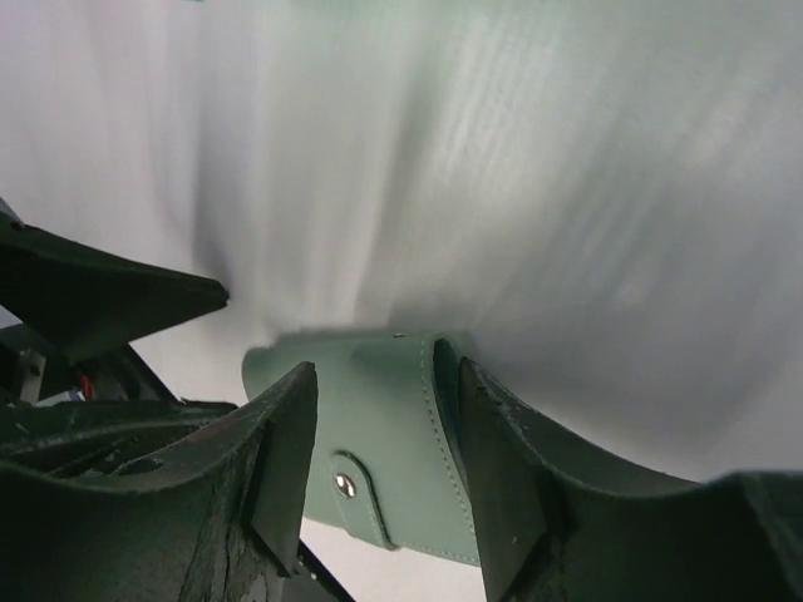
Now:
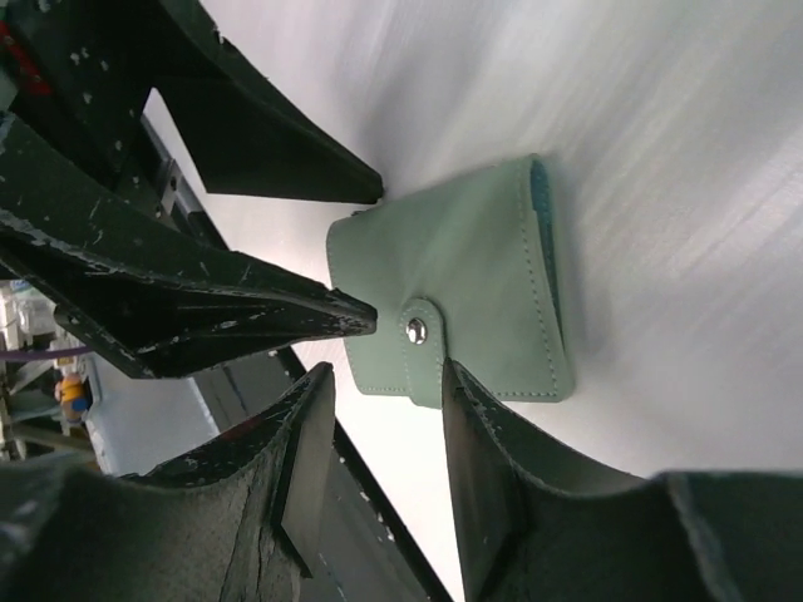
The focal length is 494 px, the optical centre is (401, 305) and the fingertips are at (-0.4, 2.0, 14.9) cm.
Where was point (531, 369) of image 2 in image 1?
[455, 532]
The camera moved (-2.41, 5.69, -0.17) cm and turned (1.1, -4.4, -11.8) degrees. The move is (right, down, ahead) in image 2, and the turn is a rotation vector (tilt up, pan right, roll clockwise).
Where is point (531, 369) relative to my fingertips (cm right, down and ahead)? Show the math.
In image 1: (455, 532)
Lens distortion: small
Corrected for the turn = (455, 532) rotated by (-1.1, 4.4, 11.8) degrees = (445, 556)
Shift in y = 556 - 369 = 187 px
Pixels from centre = 556 - 305 = 251 px
Depth = (focal length * move down - pixels from centre * move ahead) / shift = (494 * 5.69 - 251 * (-0.17)) / 187 = (2810.86 - (-42.67)) / 187 = 2853.53 / 187 = 15.3 cm
Right of the camera = (x - centre x) * depth / focal length = (531 - 401) * 15.3 / 494 = 4.0 cm
Down from the camera = (y - centre y) * depth / focal length = (369 - 305) * 15.3 / 494 = 2.0 cm
From the fingertips = (right, down, depth) - fingertips = (4.0, 2.0, 15.3) - (-0.4, 2.0, 14.9) = (4.4, 0.0, 0.4) cm
Between the fingers? maybe
